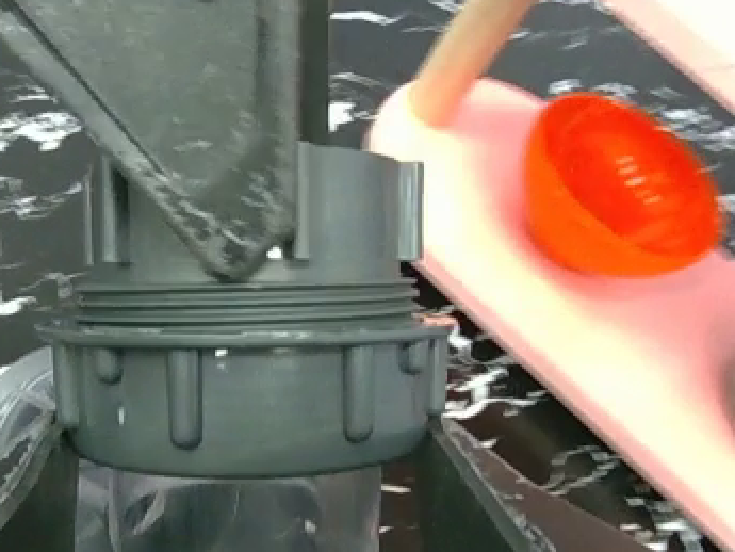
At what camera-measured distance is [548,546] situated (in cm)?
9.1

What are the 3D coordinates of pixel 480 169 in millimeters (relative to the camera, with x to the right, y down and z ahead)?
(63, -61, 496)

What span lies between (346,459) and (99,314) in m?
0.040

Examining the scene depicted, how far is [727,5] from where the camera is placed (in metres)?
0.343

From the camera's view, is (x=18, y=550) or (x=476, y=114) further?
(x=476, y=114)

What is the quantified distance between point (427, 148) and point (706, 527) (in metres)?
0.247

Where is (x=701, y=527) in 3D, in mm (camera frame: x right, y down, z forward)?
(167, 127, 434)

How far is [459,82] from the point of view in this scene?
0.479 m

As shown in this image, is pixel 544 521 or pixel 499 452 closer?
pixel 544 521

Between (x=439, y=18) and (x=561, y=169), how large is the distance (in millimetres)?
213

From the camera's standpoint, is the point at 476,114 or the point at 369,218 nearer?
the point at 369,218

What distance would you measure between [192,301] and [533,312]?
1.175ft

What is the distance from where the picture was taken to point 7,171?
1.291 feet

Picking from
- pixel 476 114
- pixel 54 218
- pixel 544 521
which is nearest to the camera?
pixel 544 521

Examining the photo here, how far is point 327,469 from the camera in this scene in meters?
0.113

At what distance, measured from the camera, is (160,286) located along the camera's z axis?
0.110 m

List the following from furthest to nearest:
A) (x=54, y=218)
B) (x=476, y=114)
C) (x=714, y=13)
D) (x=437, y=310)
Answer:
(x=476, y=114), (x=437, y=310), (x=54, y=218), (x=714, y=13)

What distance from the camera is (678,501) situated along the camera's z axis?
43.4 cm

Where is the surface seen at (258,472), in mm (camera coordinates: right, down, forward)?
(-14, 26, 109)

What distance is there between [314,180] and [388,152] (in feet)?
1.202

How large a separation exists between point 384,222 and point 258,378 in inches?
1.17

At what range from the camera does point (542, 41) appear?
2.199ft

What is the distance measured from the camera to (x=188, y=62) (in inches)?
4.15
